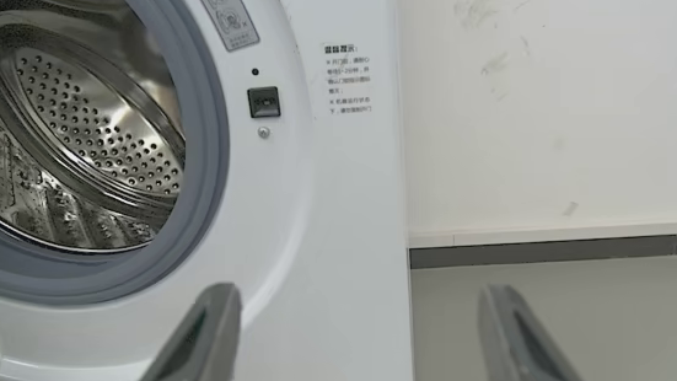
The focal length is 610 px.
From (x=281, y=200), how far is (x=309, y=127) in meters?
0.067

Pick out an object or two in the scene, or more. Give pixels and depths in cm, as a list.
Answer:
- steel drum [46, 103]: 88.5 cm

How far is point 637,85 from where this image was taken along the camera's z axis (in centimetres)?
100.8

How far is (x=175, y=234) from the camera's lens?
51.0cm

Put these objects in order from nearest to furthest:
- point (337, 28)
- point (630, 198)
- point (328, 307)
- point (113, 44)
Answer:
1. point (337, 28)
2. point (328, 307)
3. point (113, 44)
4. point (630, 198)

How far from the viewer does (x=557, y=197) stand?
108.9cm

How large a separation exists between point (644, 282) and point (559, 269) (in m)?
0.145

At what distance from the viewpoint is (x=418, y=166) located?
42.62 inches

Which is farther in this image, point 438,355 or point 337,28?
point 438,355

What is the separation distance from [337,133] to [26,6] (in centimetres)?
60.4

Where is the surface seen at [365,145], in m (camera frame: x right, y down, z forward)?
(0.018, -0.032, 0.447)

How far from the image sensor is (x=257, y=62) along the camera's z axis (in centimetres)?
45.2

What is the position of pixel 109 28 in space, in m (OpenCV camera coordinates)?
(-0.305, -0.212, 0.841)

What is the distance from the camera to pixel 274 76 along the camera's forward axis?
17.87 inches

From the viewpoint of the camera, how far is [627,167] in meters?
1.060

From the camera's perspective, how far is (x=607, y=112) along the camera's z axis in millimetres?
1028

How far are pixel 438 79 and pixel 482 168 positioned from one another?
0.176 metres

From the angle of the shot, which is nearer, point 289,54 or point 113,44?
point 289,54
